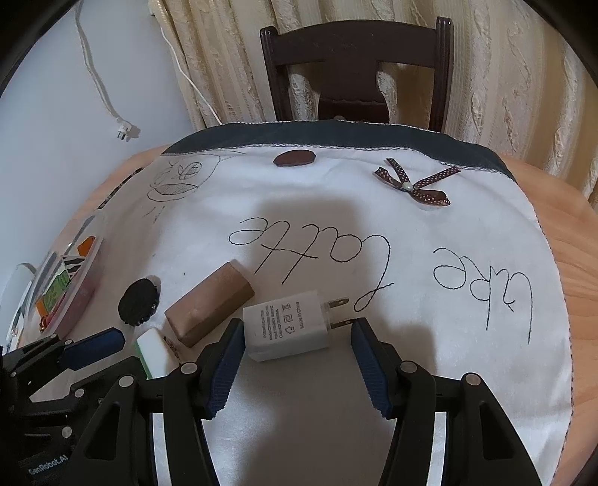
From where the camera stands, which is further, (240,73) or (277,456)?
(240,73)

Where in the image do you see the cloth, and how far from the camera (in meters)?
[467, 354], 0.098 meters

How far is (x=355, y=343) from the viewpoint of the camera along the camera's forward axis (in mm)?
108

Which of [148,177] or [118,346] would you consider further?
[148,177]

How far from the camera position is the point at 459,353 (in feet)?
0.328

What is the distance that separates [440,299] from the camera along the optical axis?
122 millimetres

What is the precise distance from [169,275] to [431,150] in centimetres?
30.9

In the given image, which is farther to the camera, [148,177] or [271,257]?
[148,177]

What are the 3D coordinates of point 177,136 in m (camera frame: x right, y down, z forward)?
(-0.447, -0.459, 0.656)

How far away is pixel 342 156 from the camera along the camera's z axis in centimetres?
23.6

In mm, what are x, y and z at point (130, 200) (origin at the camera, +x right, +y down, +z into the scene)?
(-270, -99, 282)

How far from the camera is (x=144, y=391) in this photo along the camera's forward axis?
60 millimetres

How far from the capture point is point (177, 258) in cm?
18.2

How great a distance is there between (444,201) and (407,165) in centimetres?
6.9

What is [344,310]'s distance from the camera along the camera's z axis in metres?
0.131

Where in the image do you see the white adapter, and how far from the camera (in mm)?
(285, 327), 110 mm

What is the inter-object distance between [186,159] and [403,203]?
33.0cm

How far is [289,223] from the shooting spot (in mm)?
183

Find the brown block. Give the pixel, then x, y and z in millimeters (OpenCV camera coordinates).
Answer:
(209, 303), at (-57, 25, 134)

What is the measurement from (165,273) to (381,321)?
17.2 cm
